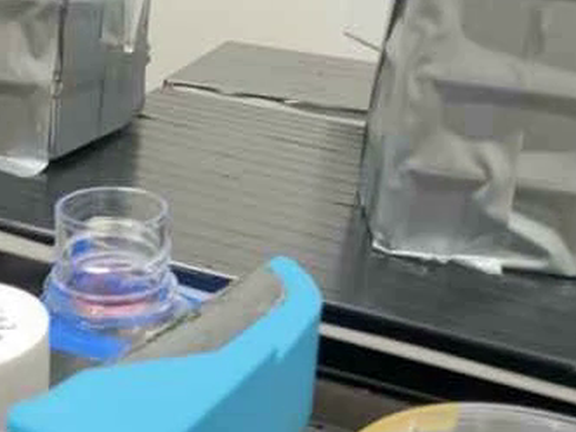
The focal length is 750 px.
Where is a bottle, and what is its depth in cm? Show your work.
Pixel: (113, 247)
Edge pixels: (46, 284), (170, 259)
Span in the image = √((170 − 46)² + (284 − 259)²) = 126 px
Physical span ≈ 3.8 cm
Depth = focal length × physical span ÷ span in the image = 750 × 3.8 ÷ 126 = 22.6 cm
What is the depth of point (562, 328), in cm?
25.8
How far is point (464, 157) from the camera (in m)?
0.291
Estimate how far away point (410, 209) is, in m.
0.299
